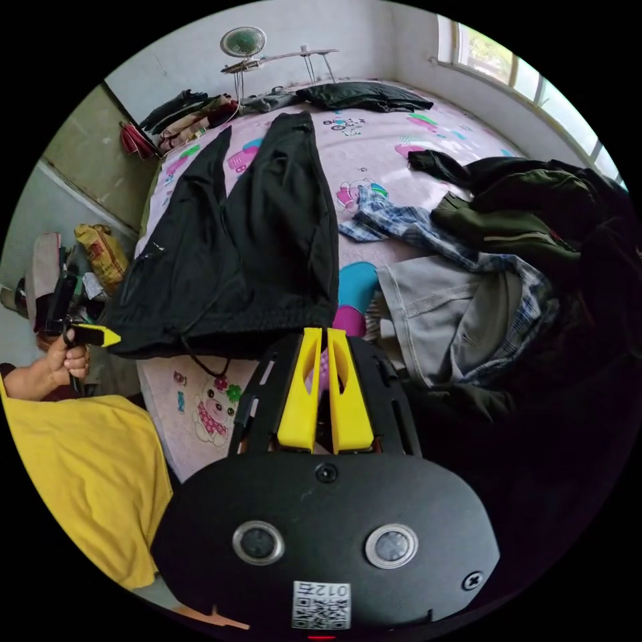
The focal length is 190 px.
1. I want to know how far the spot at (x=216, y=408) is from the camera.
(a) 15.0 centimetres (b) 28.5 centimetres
(b)
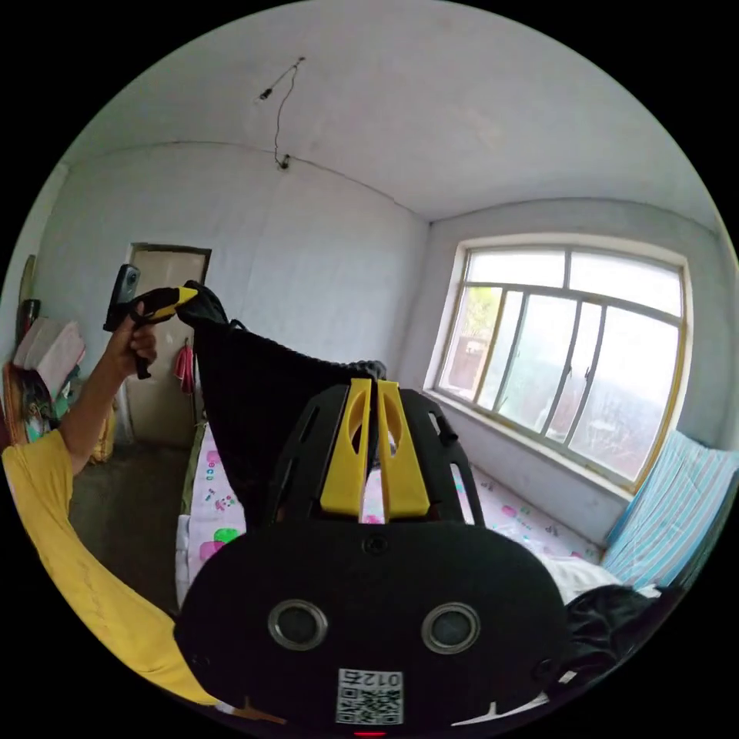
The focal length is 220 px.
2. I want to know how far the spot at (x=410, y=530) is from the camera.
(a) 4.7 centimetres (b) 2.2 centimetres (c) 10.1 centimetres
(a)
